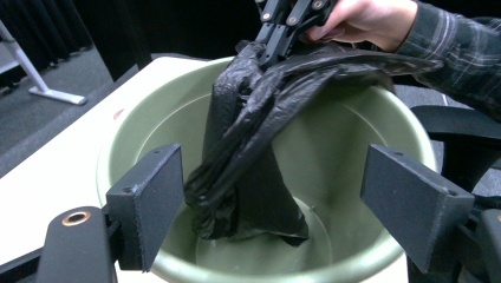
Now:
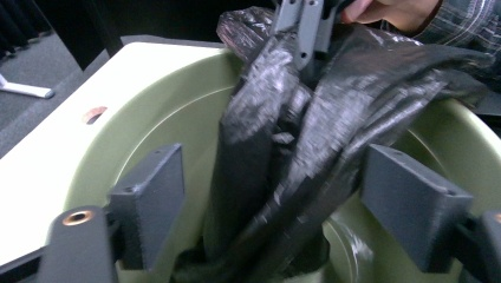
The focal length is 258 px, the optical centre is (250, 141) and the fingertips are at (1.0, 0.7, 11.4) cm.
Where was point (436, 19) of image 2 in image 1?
[406, 43]
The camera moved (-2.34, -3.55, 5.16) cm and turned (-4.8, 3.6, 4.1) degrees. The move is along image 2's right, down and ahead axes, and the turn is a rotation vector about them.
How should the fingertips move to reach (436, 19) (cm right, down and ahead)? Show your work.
Same point in image 1: (406, 43)
Lens distortion: small
Without the rotation = (406, 43) rotated by (4.8, -3.6, -4.1) degrees = (382, 11)
Shift in x = 382 - 436 = -54 px
Pixels from centre = 382 - 250 = 132 px
Depth = (focal length · move right - pixels from centre · move ahead) / shift = (258 · (-2.34) - 132 · 5.16) / (-54) = (-603.72 - 681.12) / (-54) = -1284.84 / (-54) = 23.8 cm
Right of the camera ≈ 17.4 cm
Down from the camera ≈ -11.4 cm
Offset = (right, down, depth) - fingertips = (17.4, -11.4, 23.8) - (1.0, 0.7, 11.4) = (16.4, -12.1, 12.4) cm
Between the fingers? no
